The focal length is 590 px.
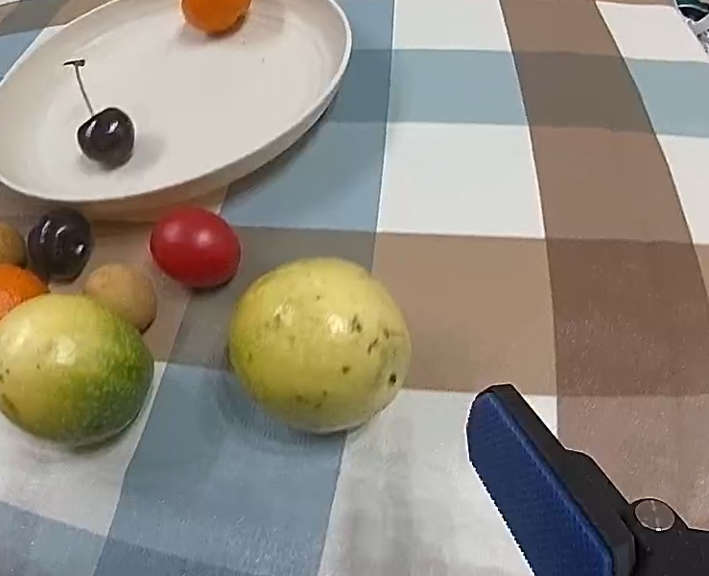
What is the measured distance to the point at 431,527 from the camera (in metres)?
0.178

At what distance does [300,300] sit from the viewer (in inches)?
6.59

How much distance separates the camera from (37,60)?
324 millimetres

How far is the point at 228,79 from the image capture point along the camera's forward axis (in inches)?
12.68

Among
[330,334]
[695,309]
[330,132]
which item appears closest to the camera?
[330,334]

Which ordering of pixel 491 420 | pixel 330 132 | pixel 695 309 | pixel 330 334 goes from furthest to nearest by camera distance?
pixel 330 132 → pixel 695 309 → pixel 330 334 → pixel 491 420

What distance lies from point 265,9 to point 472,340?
26.1 cm

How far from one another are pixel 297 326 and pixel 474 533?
8.8 centimetres

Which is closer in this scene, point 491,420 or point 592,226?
point 491,420

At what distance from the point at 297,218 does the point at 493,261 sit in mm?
87

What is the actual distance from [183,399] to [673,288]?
0.200 m

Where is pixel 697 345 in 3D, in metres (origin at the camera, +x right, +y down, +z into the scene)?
(0.137, 0.025, 0.205)

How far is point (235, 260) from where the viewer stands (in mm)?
230

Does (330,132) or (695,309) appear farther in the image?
(330,132)

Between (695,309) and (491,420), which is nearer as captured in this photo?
(491,420)

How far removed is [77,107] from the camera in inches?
13.02

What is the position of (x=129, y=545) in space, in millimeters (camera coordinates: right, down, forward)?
(-71, 89, 176)

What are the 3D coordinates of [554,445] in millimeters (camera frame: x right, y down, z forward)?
(35, 27, 96)

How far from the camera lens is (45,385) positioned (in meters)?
0.164

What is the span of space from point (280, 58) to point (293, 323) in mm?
219

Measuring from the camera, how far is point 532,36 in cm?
33.2

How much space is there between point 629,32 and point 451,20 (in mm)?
123

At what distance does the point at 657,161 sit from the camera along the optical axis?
0.262 metres
